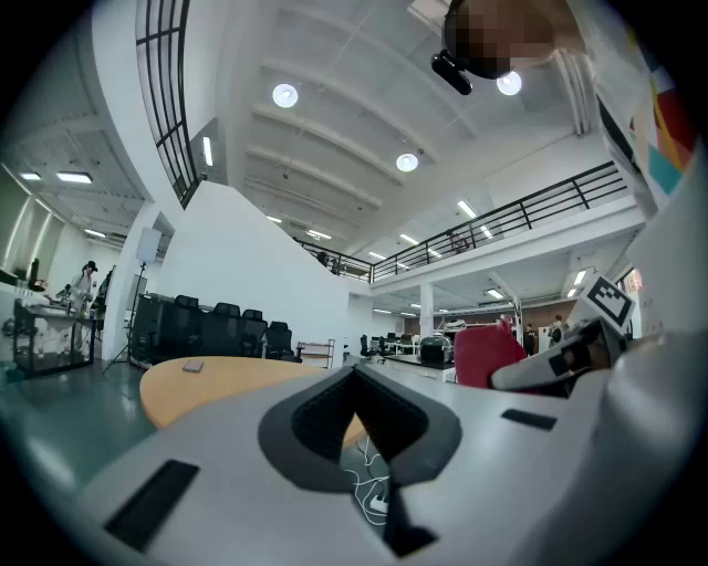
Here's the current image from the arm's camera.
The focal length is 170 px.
Question: How far does the surface at <350, 136> sit from the surface at <301, 215>?
A: 6.67 m
B: 1.98 m
C: 4.45 m
D: 2.97 m
Answer: C

Question: The surface at <466, 264> to the surface at <257, 184>, how far?
A: 12.68 m
B: 7.81 m
C: 4.81 m
Answer: B

Question: Tell me the distance between the camera and the surface at <270, 262>.
A: 6.98 m
B: 3.21 m
Answer: B

